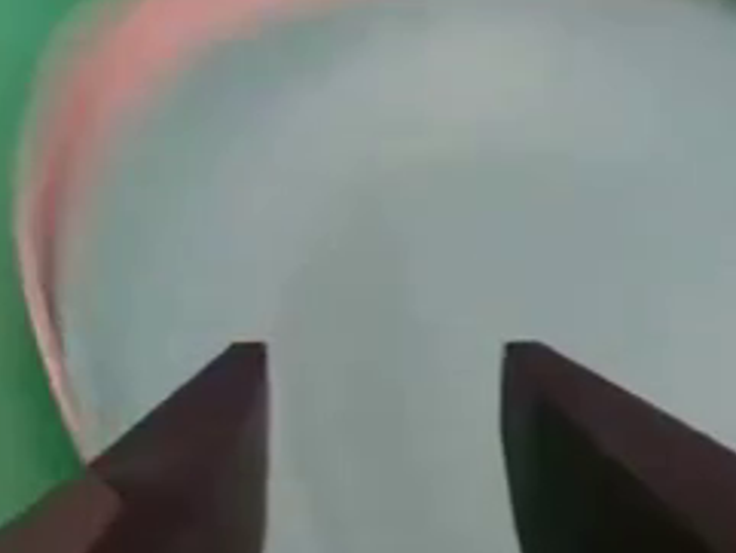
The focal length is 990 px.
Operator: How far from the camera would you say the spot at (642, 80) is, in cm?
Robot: ~26.5 cm
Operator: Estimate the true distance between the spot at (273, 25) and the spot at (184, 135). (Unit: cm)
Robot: ~4.5 cm
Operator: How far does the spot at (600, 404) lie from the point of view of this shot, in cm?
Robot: ~9.1 cm
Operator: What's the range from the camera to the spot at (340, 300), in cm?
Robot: ~19.2 cm
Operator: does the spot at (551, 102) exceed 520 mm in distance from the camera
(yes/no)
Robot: no
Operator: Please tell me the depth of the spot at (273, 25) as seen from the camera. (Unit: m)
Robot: ~0.234 m
